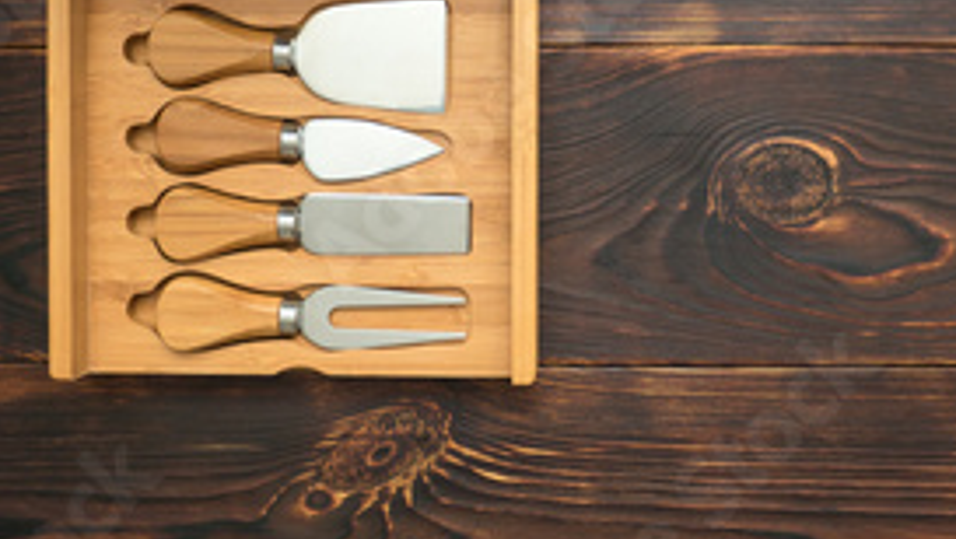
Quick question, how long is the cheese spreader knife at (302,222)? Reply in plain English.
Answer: About 140 millimeters.
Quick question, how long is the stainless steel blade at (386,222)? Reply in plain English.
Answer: About 70 millimeters.
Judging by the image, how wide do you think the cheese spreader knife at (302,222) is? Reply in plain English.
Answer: 20 millimeters wide.
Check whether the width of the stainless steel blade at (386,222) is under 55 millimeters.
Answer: yes
